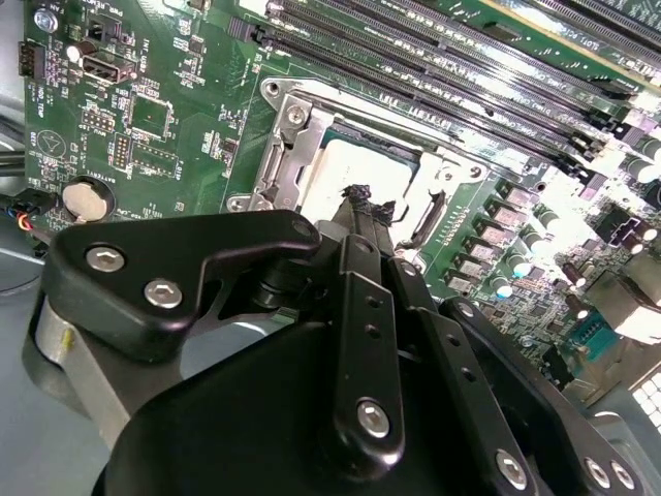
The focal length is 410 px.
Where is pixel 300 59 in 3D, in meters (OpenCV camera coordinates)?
(-0.011, -0.072, 0.158)

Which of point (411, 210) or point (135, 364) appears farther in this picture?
point (411, 210)

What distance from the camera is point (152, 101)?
169 mm

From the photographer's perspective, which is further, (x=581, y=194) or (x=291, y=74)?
(x=581, y=194)

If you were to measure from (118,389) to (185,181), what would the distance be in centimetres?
13.8

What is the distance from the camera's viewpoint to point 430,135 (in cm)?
17.1

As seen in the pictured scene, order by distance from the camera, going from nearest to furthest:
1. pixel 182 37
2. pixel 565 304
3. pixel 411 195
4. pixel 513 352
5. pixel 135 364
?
pixel 135 364, pixel 513 352, pixel 182 37, pixel 411 195, pixel 565 304

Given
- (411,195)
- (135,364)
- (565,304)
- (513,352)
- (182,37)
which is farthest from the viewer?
(565,304)

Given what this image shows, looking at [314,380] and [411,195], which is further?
[411,195]

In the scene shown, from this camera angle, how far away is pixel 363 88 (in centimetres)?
16.2

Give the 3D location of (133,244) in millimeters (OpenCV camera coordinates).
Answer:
(-37, 0, 77)

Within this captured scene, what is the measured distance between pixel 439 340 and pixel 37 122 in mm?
187

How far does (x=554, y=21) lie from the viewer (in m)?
0.142

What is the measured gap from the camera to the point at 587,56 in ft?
0.487

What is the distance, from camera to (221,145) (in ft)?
0.583

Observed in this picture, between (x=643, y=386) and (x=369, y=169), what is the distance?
0.170m

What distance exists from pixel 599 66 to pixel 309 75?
0.109 metres

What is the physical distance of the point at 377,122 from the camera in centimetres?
16.9

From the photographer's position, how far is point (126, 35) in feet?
0.511

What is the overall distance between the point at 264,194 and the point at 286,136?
1.09 inches

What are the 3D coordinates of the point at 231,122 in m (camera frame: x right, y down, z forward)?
(-0.041, -0.052, 0.172)

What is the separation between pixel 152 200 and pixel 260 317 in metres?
0.115

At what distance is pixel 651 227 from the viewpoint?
181 mm
